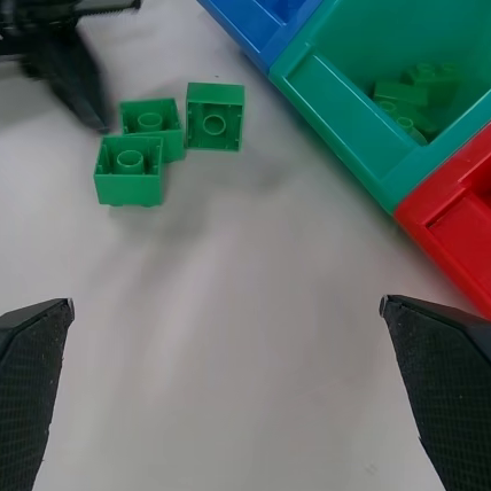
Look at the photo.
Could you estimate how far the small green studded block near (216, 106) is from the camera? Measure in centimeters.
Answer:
25.7 centimetres
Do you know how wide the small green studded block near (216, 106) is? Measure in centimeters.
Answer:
3.2 centimetres
